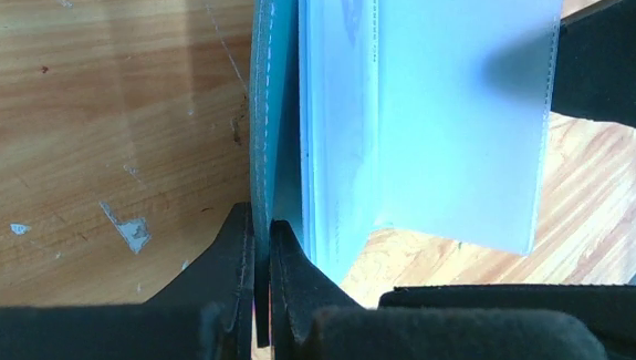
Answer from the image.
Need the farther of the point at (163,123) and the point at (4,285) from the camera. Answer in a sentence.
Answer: In this photo, of the point at (163,123) and the point at (4,285), the more distant one is the point at (163,123).
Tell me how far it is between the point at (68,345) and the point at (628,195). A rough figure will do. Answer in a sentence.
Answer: From the point at (68,345) to the point at (628,195) it is 19 inches.
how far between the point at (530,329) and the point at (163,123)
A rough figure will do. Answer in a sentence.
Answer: Measured point to point, the point at (530,329) and the point at (163,123) are 4 inches apart.
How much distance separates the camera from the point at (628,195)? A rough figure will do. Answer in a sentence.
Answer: From where the picture was taken, the point at (628,195) is about 17 inches away.
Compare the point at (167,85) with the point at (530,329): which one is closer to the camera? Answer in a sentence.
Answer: For the point at (167,85) versus the point at (530,329), closer to the camera is the point at (530,329).
